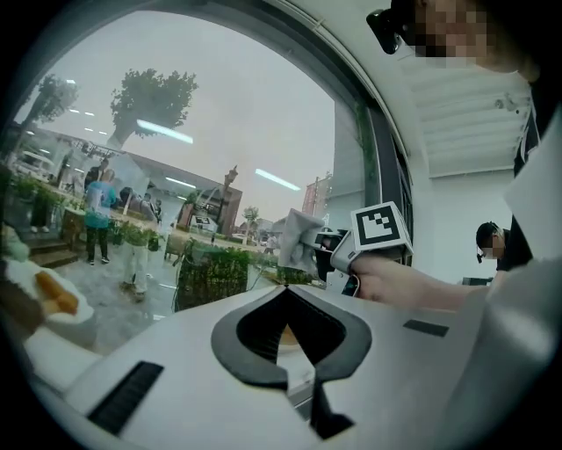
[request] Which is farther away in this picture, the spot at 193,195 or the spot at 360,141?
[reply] The spot at 360,141.
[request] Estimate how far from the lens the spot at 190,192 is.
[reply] 15.9 inches.
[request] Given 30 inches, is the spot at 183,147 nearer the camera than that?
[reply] Yes.
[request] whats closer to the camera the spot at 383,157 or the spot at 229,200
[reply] The spot at 229,200.
